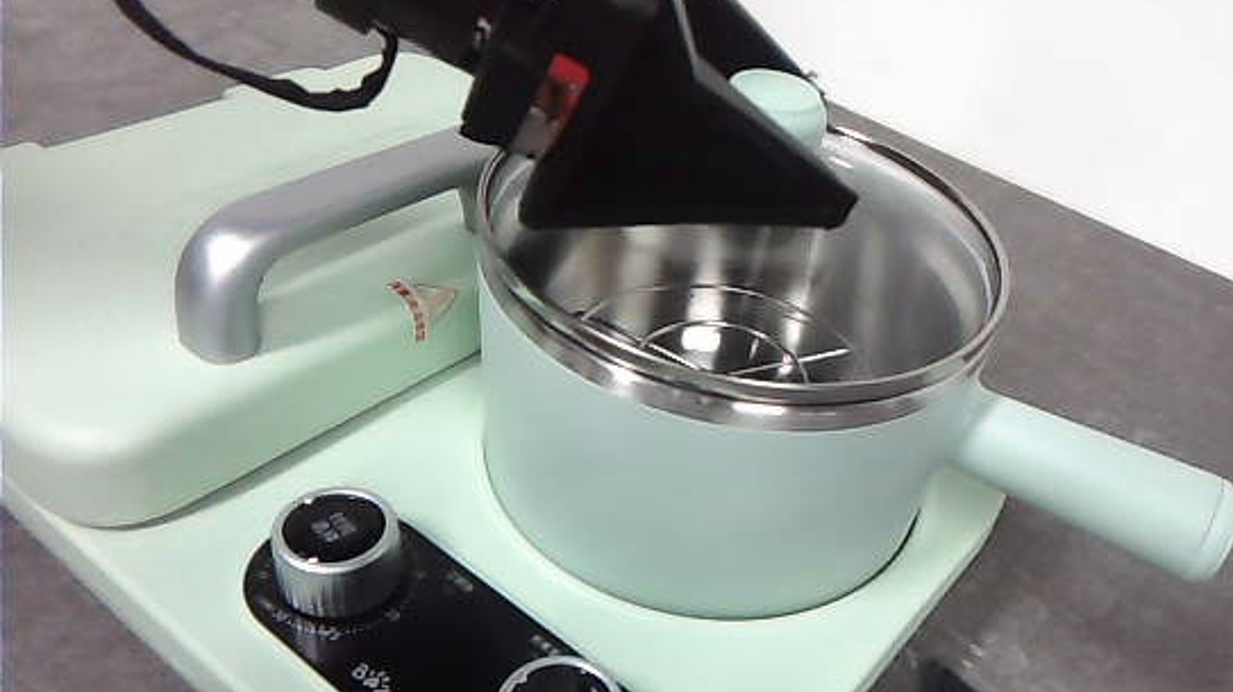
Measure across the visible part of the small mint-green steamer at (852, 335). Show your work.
Actual size ≈ 14.6 cm
Edge pixels: (836, 130), (872, 575)
Size in the image = √((872 − 836)² + (575 − 130)²) = 446 px
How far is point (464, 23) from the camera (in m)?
0.24
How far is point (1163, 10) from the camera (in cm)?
58.8
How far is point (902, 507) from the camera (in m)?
0.31
